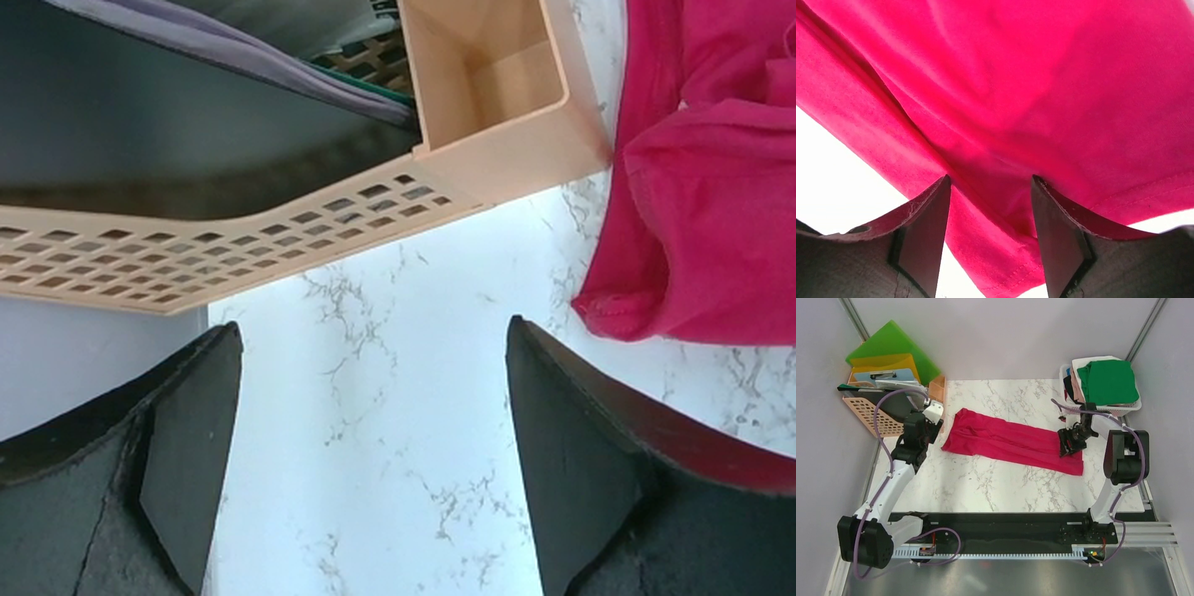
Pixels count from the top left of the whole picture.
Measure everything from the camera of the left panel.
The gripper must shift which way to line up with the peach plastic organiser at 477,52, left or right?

right

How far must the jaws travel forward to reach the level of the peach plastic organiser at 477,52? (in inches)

9.2 inches

